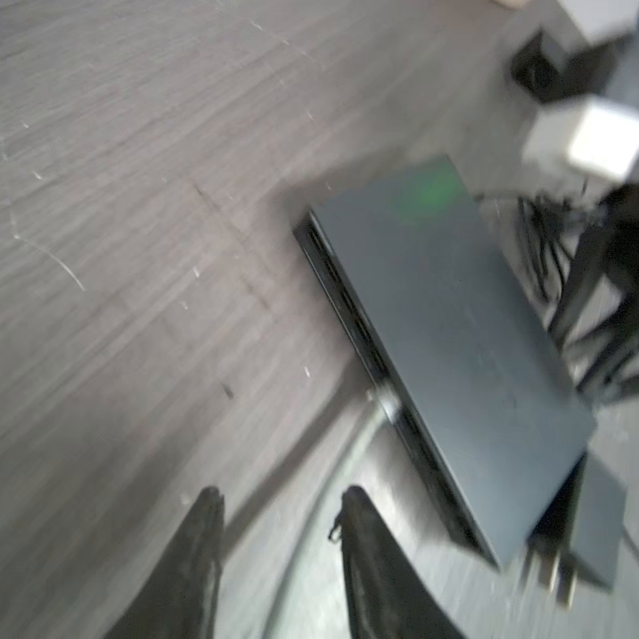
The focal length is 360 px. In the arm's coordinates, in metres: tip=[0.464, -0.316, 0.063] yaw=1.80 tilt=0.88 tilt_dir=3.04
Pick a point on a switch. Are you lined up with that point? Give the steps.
Switch: pixel (452, 343)
Going straight down, the gripper lands at: (232, 493)
Offset right in the image ≈ 0.096 m
Offset up in the image ≈ 0.056 m
Image right, in the arm's axes = (cos(yaw), sin(yaw)) = (cos(1.80), sin(1.80)) = (-0.227, 0.974)
Image up, in the arm's axes = (-sin(yaw), cos(yaw)) = (-0.974, -0.227)
Move = offset right × image right + offset up × image up = 0.096 × (-0.227, 0.974) + 0.056 × (-0.974, -0.227) = (-0.076, 0.081) m
Goal = tip + move = (0.464, -0.316) + (-0.076, 0.081) = (0.388, -0.235) m
Length of the move = √((-0.076)² + 0.081²) = 0.111 m
Lined up (within 0.02 m)? 0.111 ≥ 0.02, so no
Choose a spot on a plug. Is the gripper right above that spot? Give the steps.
Plug: pixel (383, 402)
Going straight down, the gripper lands at: (232, 493)
Offset right in the image ≈ 0.066 m
Offset up in the image ≈ 0.032 m
Image right, in the arm's axes = (cos(yaw), sin(yaw)) = (cos(1.80), sin(1.80)) = (-0.227, 0.974)
Image up, in the arm's axes = (-sin(yaw), cos(yaw)) = (-0.974, -0.227)
Move = offset right × image right + offset up × image up = 0.066 × (-0.227, 0.974) + 0.032 × (-0.974, -0.227) = (-0.046, 0.057) m
Goal = tip + move = (0.464, -0.316) + (-0.046, 0.057) = (0.418, -0.259) m
Length of the move = √((-0.046)² + 0.057²) = 0.073 m
Lined up (within 0.02 m)? 0.073 ≥ 0.02, so no
